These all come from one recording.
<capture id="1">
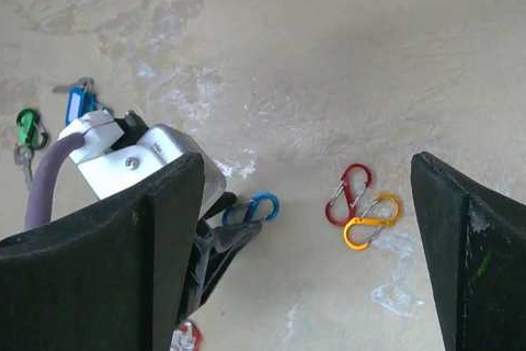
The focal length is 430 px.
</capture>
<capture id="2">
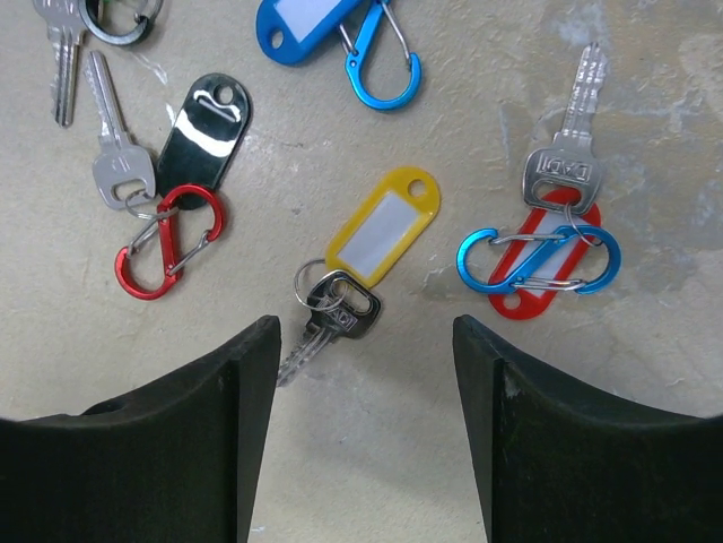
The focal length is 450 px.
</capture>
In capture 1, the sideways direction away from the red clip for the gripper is left.
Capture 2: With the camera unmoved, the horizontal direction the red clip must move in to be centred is right.
